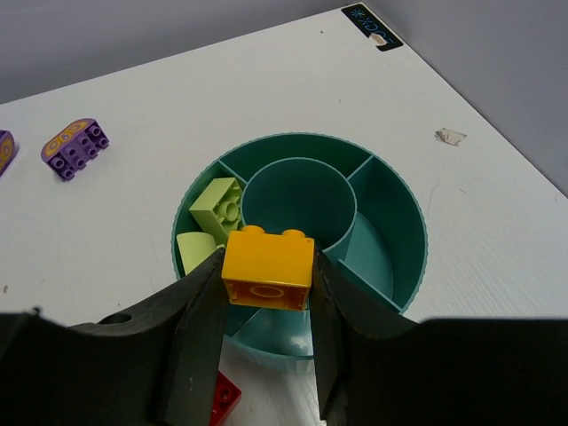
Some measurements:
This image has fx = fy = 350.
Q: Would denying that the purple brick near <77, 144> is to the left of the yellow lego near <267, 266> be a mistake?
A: Yes
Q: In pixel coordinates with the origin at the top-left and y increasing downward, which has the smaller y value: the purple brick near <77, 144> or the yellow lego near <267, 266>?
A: The purple brick
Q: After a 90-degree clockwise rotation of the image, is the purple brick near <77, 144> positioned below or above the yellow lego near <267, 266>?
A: Above
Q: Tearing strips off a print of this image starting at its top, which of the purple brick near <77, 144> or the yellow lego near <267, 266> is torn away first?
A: The purple brick
